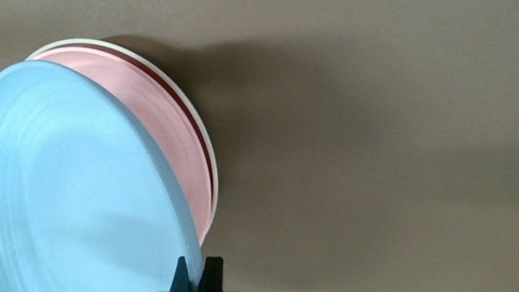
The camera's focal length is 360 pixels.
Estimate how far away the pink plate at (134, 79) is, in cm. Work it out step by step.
Real span ~ 15.6 cm
Edge pixels: (71, 39), (216, 194)
Span in the image = sqrt((216 - 71)**2 + (194 - 39)**2) = 212 px
Depth = focal length * real span / span in the image = 360 * 15.6 / 212 = 26.5 cm
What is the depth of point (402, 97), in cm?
23.0
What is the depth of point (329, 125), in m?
0.251
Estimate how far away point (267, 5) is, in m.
0.236
